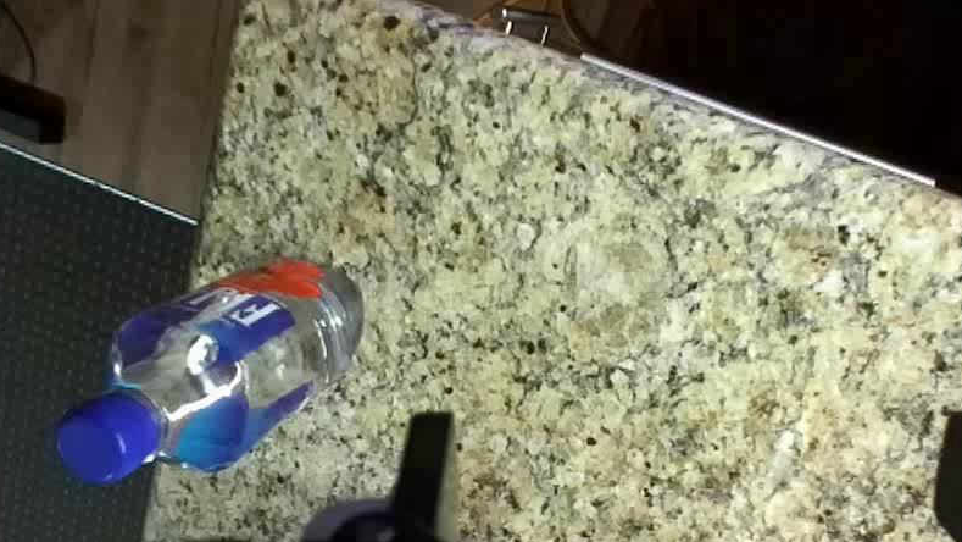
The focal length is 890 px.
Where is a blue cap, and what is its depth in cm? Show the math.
Position in the image: (106, 437)
Opposite edges: (87, 402), (130, 473)
Apparent size = sqrt((130 - 87)^2 + (473 - 402)^2) = 83 px
Actual size ≈ 3.0 cm
Depth = focal length * actual size / apparent size = 890 * 3.0 / 83 = 32.2 cm
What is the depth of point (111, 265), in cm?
151.8
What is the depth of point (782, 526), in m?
0.466
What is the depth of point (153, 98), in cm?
140.3
